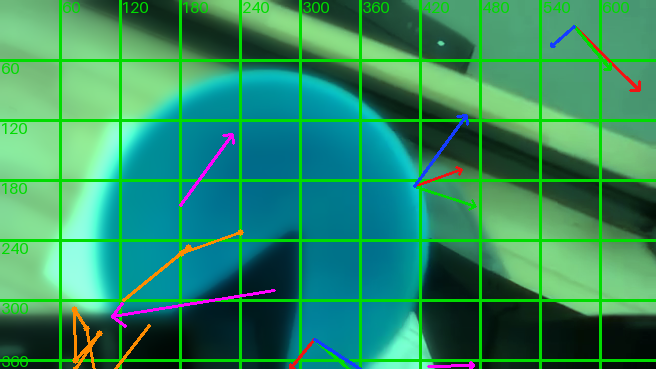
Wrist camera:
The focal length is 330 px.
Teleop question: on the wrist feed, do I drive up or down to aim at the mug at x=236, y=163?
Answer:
up
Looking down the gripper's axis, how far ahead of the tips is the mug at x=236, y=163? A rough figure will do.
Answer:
approximately 1 cm
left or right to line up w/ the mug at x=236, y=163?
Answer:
left
